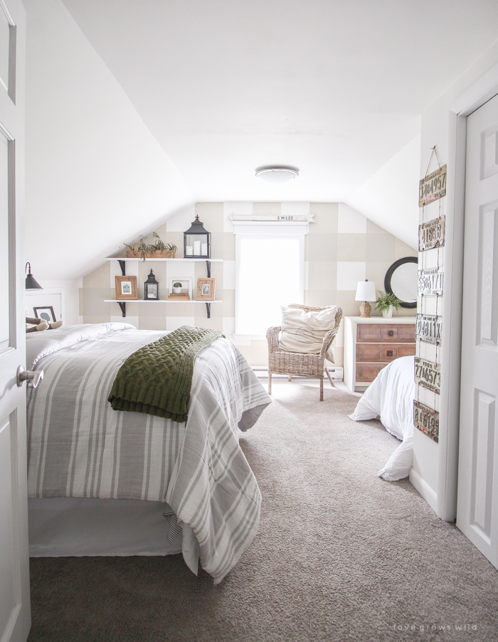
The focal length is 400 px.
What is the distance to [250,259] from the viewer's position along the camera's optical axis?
5.16 meters

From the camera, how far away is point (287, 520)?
200 cm

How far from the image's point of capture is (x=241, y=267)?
5145 millimetres

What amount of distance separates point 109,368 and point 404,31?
75.6 inches

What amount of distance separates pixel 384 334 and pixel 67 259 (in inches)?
136

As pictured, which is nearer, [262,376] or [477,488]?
[477,488]

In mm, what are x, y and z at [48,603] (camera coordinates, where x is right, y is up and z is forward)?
(-726, -1023, 1451)

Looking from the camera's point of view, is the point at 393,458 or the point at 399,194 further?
the point at 399,194

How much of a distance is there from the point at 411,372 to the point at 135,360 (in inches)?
76.4

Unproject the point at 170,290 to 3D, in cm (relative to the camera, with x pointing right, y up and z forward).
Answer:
(-100, 39, 512)

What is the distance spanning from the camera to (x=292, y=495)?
7.36 ft

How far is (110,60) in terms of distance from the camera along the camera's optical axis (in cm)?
194

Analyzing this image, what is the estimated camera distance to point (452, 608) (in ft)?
4.76

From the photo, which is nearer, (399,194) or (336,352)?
(399,194)

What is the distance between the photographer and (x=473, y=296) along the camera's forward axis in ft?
6.03

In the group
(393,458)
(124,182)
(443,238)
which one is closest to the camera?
(443,238)

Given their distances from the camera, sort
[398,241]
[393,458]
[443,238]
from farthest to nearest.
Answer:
1. [398,241]
2. [393,458]
3. [443,238]

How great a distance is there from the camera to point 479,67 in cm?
183

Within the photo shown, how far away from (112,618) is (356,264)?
177 inches

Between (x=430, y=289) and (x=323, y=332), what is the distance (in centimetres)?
236

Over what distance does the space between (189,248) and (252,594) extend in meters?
4.03

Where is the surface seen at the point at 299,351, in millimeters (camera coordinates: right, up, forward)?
(566, -340, 4469)

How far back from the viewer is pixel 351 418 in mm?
3566
